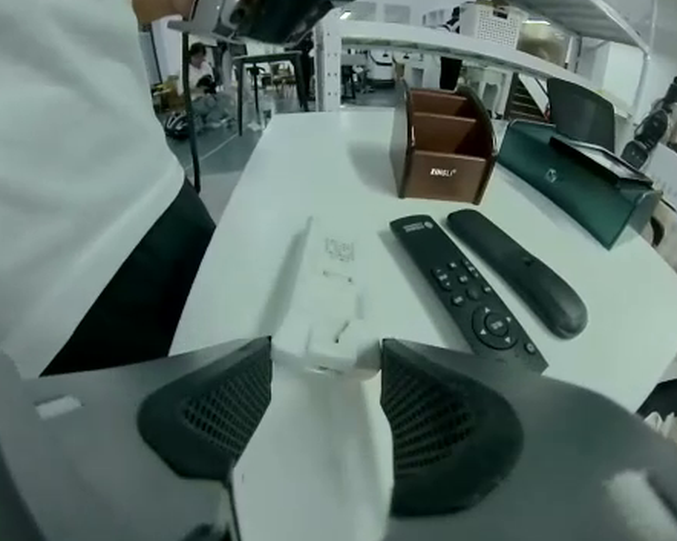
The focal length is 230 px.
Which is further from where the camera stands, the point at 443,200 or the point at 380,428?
the point at 443,200

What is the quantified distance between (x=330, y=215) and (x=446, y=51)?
3.112ft

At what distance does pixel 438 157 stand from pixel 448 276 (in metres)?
0.138

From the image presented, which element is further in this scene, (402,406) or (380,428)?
(380,428)

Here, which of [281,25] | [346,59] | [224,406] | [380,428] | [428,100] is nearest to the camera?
[224,406]

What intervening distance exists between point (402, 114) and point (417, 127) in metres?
0.028

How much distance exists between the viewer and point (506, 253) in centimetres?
17.5

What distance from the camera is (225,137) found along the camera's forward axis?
181.6 centimetres

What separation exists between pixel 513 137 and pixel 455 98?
146mm

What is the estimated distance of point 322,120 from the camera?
1.675 feet

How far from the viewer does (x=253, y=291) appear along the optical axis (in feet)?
0.553

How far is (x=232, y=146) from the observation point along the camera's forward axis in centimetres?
166.4

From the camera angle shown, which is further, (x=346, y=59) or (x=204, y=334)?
(x=346, y=59)

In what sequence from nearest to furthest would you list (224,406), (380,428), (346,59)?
(224,406) → (380,428) → (346,59)

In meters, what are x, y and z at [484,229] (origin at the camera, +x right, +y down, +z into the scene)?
(0.139, -0.035, 0.198)

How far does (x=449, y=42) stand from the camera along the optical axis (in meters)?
0.482

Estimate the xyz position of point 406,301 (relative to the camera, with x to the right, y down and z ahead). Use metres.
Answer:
(0.049, 0.023, 0.167)

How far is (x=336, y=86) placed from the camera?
1.874 feet

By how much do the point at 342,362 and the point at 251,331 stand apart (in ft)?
0.237

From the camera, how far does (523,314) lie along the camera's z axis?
0.154 m

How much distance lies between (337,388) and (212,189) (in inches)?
56.21

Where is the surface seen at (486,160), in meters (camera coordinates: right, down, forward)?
(0.162, -0.112, 0.208)

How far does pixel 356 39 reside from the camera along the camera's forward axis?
19.34 inches
